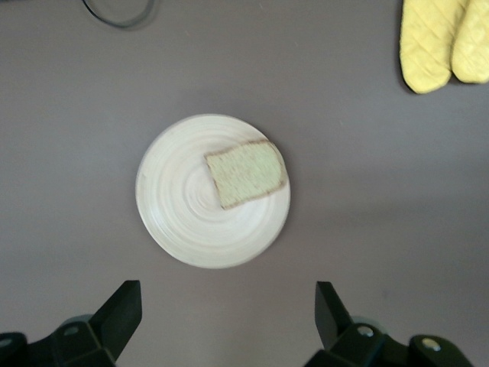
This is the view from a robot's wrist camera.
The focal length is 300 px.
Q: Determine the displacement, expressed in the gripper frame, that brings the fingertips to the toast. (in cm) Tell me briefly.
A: Approximately 0.9 cm right, 4.9 cm up and 41.5 cm forward.
